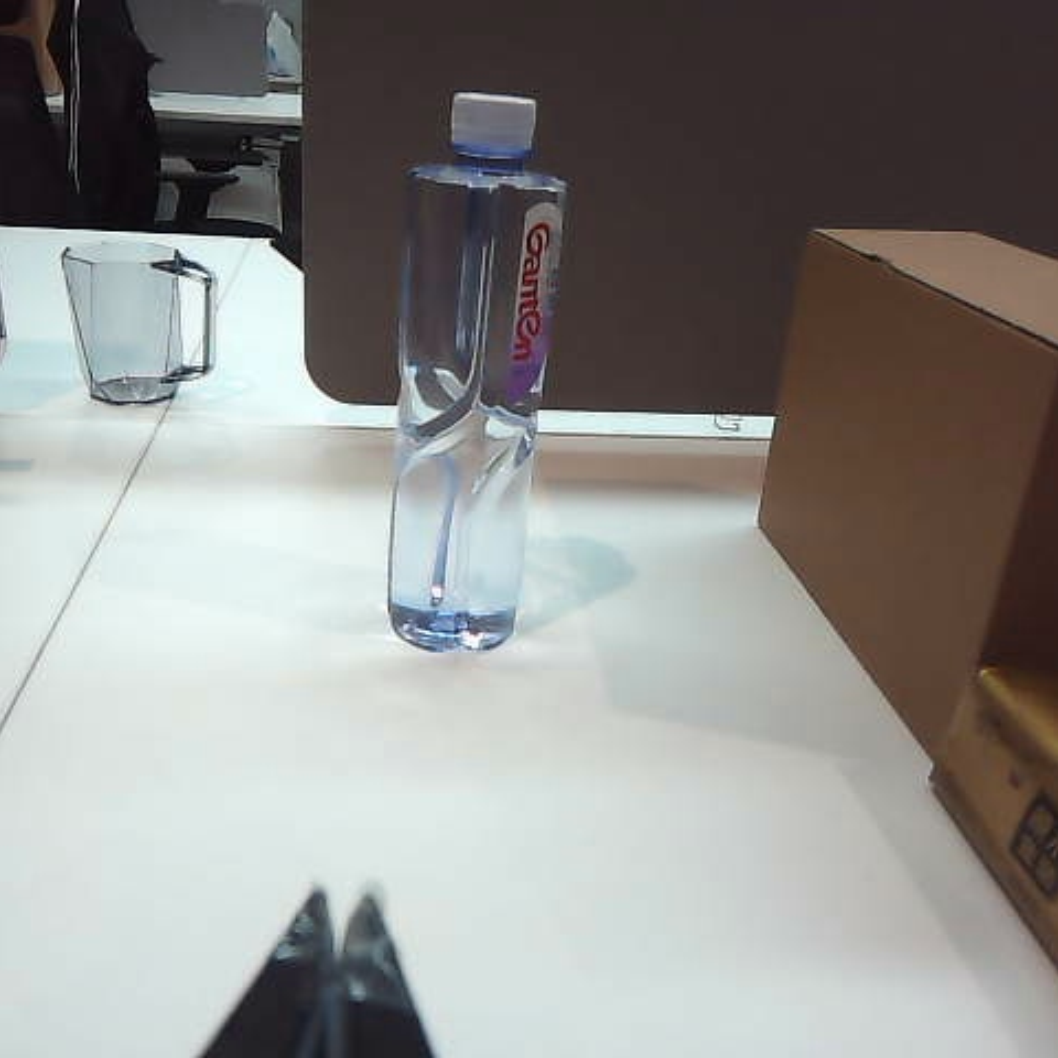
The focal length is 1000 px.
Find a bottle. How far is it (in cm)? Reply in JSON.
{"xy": [470, 375], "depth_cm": 40.5}
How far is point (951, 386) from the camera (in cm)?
39.2
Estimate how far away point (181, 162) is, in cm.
341.1
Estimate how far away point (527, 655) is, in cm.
46.2
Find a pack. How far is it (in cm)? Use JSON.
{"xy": [1045, 774], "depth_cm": 32.4}
